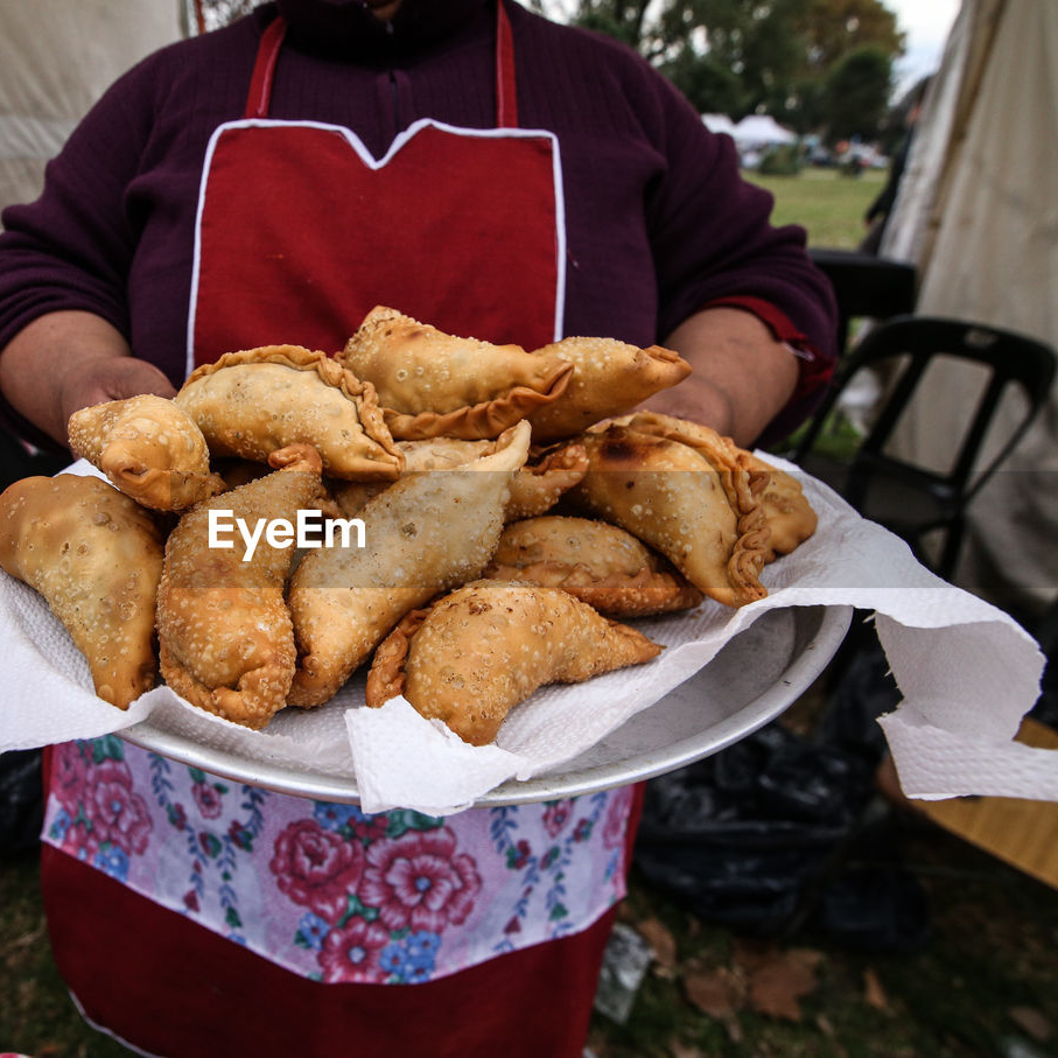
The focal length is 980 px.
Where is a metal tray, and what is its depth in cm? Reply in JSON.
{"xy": [633, 743], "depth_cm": 45.2}
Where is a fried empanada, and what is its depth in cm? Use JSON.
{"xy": [496, 652], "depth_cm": 44.9}
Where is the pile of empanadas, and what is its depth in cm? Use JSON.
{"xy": [389, 523], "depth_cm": 48.6}
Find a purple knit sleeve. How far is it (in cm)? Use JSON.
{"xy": [60, 245], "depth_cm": 71.4}
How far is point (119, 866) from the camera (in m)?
0.640
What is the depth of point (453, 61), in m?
0.703
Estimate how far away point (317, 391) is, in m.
0.493
